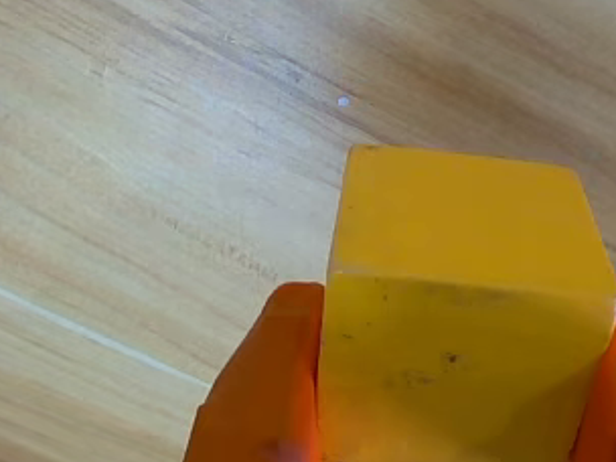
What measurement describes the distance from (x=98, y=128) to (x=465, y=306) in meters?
0.140

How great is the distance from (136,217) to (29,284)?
4.1 cm

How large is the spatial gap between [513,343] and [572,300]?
0.011 meters

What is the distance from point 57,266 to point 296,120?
0.084m

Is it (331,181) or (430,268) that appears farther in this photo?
(331,181)

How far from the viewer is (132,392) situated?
0.844 ft

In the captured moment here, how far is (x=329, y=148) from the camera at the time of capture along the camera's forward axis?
22.1 cm

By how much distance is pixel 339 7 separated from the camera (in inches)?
8.11

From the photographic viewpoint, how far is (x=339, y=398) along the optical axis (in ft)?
0.423

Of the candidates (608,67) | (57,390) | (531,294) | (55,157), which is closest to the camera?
(531,294)

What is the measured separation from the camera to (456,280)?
0.382 ft

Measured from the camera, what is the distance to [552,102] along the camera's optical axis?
21.0cm

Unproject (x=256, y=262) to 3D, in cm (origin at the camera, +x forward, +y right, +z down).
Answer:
(23.6, -1.5, 0.9)

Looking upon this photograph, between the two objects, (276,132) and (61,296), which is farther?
(61,296)

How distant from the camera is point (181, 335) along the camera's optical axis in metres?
0.248

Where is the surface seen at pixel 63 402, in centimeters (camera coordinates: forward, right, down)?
(26.1, -7.7, 5.4)

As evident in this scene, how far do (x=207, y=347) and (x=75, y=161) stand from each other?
0.220 feet

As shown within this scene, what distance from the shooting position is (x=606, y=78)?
206mm

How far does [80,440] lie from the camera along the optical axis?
0.266 metres

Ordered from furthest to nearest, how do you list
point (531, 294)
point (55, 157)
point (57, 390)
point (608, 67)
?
point (57, 390), point (55, 157), point (608, 67), point (531, 294)

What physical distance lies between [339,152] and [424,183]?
0.270 ft

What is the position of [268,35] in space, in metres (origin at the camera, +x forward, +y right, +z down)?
(0.211, -0.010, -0.051)
